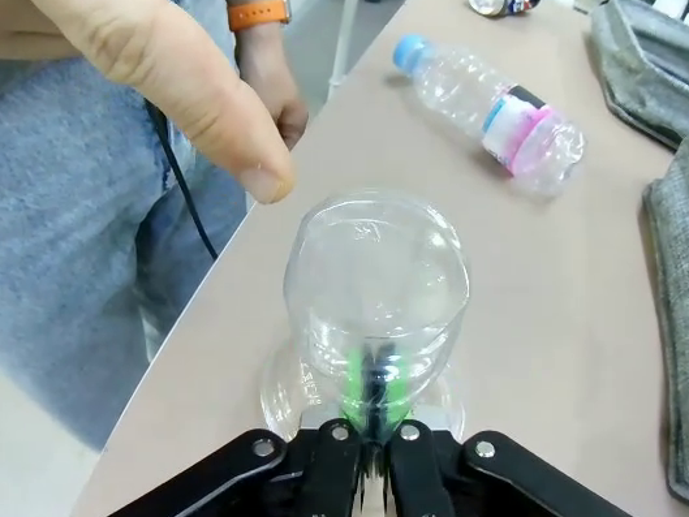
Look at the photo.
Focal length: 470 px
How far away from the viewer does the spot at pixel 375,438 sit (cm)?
I'd estimate 11.4 cm.

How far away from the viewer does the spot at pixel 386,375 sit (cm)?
I'd estimate 12.7 cm.

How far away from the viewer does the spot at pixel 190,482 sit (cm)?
I'd estimate 9.0 cm.

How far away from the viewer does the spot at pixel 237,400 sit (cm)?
I'd estimate 19.8 cm.

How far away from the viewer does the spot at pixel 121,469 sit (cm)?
I'd estimate 16.9 cm.

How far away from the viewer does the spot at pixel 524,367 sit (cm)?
I'd estimate 22.8 cm.

